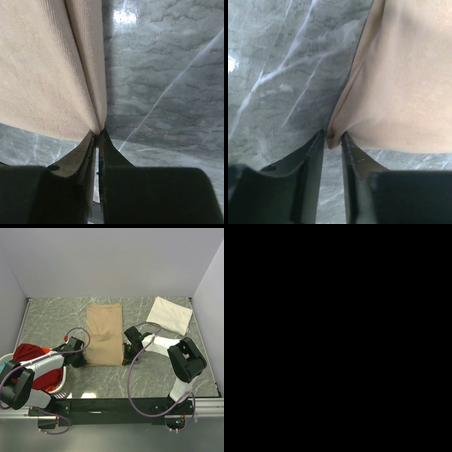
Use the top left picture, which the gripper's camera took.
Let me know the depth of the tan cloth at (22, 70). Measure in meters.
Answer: Approx. 0.118 m.
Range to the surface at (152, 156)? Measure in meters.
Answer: Approx. 0.150 m.
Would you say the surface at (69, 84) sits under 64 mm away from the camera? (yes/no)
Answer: No.
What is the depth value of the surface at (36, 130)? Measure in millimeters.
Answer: Approx. 160 mm.
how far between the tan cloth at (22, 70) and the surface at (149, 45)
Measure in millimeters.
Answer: Approx. 83 mm.
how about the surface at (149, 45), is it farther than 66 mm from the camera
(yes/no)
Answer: Yes.
